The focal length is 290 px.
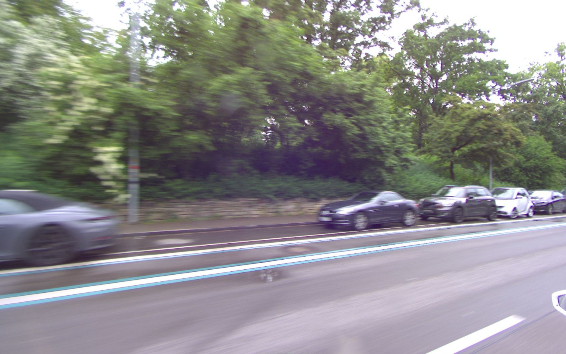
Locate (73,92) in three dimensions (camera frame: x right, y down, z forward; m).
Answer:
(-6.89, -2.70, 9.45)

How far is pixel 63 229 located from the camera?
5331mm

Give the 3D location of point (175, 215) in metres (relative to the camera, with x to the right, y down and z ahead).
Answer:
(-4.00, 1.26, 10.56)

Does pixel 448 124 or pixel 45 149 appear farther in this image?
pixel 448 124

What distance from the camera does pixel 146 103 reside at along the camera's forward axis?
8734 millimetres

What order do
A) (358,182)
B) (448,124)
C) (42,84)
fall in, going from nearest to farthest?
1. (42,84)
2. (358,182)
3. (448,124)

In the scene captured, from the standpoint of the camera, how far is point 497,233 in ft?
28.9

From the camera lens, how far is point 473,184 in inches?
819

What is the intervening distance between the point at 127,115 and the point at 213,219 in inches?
166

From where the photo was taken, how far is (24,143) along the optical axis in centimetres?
887

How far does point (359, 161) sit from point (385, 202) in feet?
21.8

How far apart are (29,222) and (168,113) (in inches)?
209

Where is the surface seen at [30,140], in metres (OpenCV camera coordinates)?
(-7.87, -1.15, 8.97)

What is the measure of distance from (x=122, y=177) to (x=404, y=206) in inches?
394

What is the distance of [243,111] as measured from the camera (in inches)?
401

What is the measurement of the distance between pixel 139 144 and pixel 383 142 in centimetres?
1096

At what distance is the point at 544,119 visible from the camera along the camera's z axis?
102ft

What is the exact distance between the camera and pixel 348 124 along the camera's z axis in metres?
12.4

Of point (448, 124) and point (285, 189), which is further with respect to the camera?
point (448, 124)

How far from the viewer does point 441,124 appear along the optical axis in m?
20.9

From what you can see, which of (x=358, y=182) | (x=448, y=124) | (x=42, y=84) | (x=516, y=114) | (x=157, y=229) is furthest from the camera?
(x=516, y=114)

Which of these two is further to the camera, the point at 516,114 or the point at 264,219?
the point at 516,114

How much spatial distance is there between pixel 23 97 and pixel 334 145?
12787 millimetres
